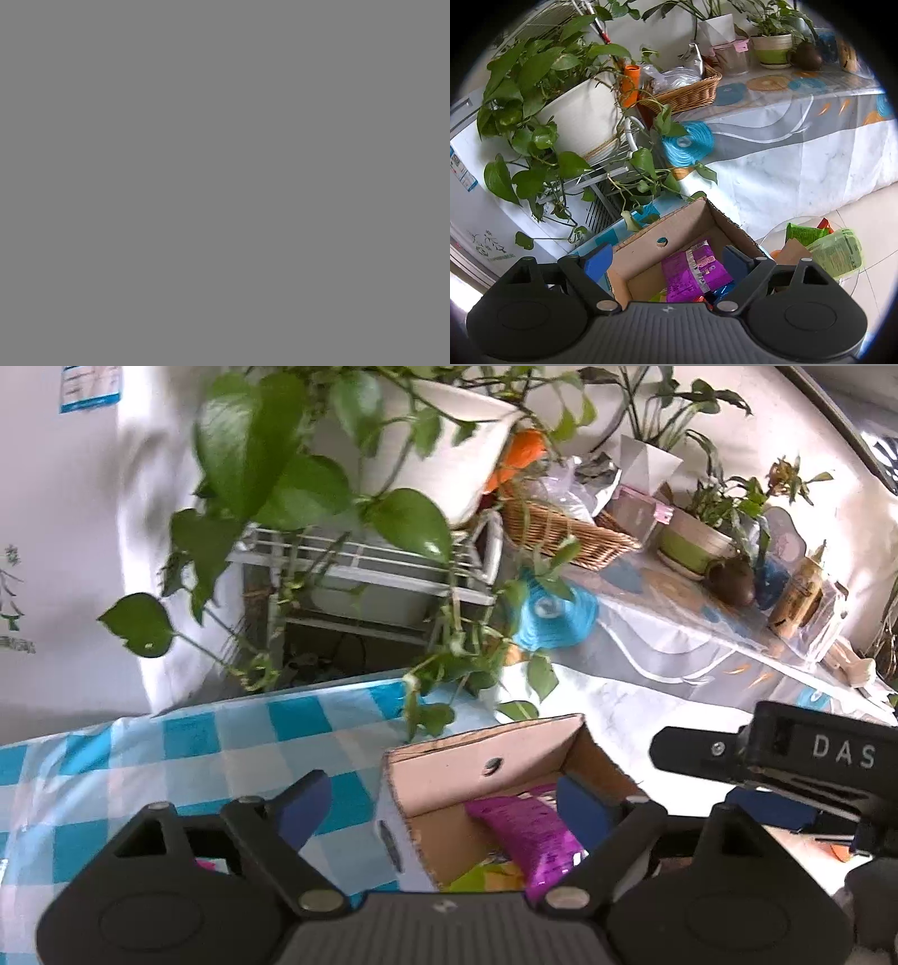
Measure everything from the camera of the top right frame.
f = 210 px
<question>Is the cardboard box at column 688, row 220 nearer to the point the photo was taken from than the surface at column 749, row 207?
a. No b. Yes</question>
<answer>b. Yes</answer>
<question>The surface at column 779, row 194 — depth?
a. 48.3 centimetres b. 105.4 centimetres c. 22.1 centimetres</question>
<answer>a. 48.3 centimetres</answer>
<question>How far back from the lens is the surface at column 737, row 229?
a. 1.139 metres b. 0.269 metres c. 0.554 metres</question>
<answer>b. 0.269 metres</answer>
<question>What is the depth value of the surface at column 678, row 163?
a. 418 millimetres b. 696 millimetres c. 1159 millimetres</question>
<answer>a. 418 millimetres</answer>
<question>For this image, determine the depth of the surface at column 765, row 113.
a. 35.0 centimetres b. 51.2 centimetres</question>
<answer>a. 35.0 centimetres</answer>
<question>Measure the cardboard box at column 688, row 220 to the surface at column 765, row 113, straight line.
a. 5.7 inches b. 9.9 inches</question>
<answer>b. 9.9 inches</answer>
